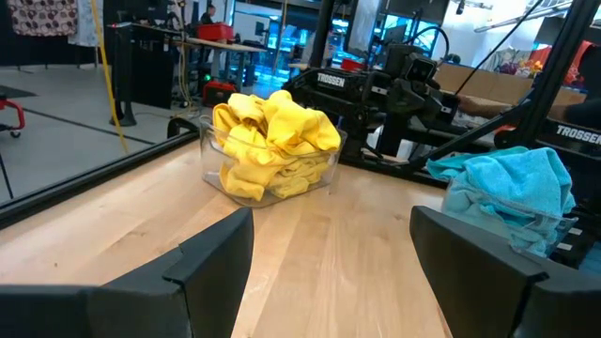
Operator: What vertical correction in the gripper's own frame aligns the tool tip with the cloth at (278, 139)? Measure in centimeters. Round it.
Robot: Down: 6 centimeters.
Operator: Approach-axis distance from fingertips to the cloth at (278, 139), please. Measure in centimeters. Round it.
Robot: ~36 centimeters.
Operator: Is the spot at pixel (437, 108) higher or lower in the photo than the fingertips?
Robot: Higher.
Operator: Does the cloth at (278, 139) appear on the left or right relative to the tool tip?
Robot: Left.
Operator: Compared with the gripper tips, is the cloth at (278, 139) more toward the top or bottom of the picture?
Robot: Top.
